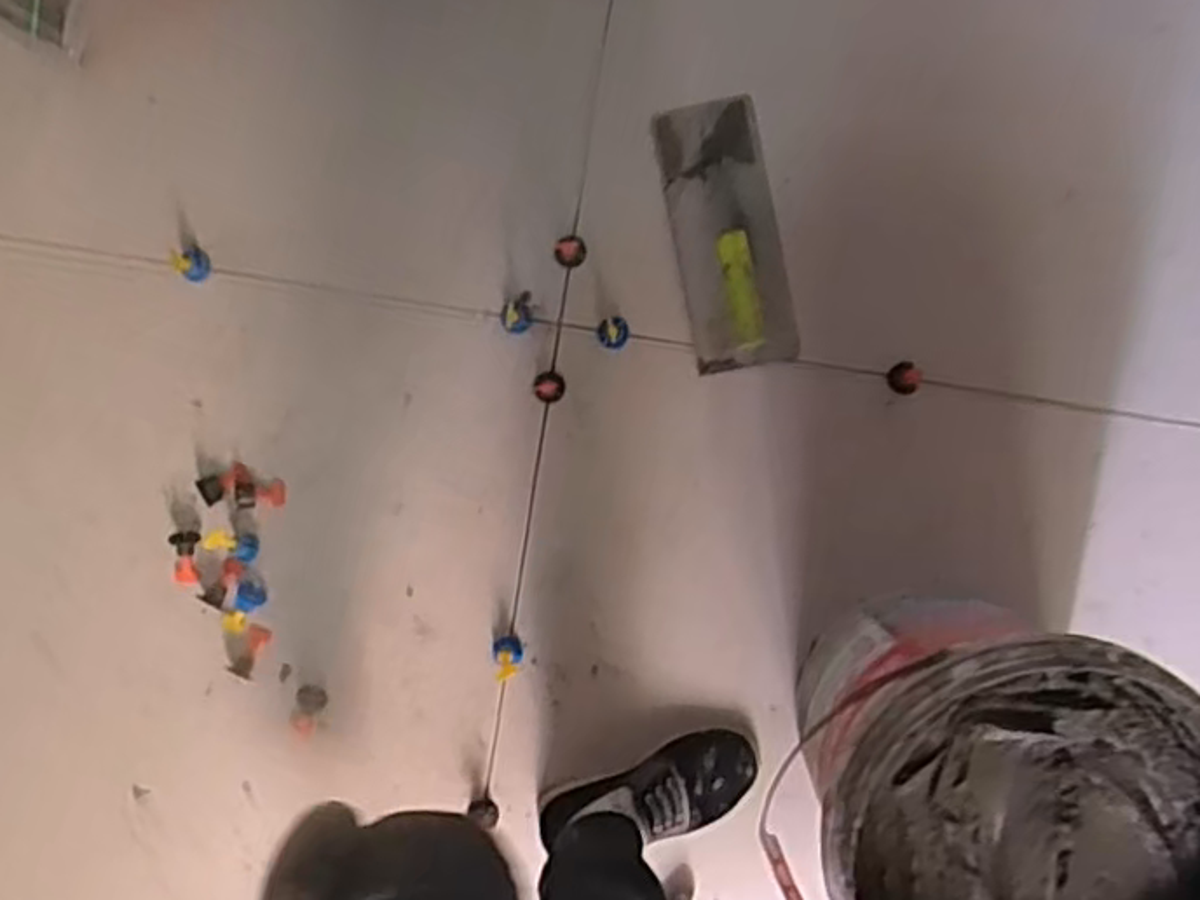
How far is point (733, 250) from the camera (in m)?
0.952
